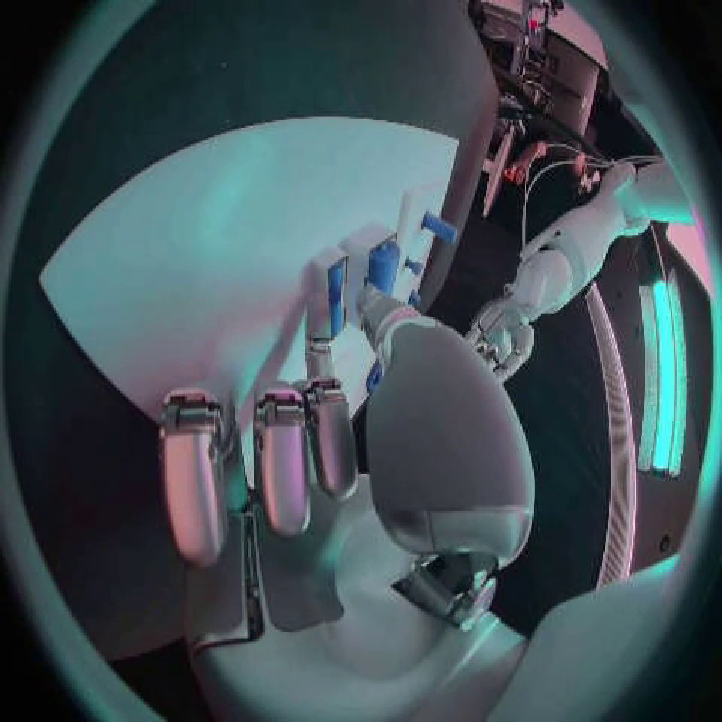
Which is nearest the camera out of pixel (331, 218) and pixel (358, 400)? pixel (331, 218)
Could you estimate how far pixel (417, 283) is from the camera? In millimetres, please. 345 mm
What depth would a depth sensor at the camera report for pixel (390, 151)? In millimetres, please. 123 mm
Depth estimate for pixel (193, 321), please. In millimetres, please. 73 mm
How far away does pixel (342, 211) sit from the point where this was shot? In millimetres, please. 119 mm
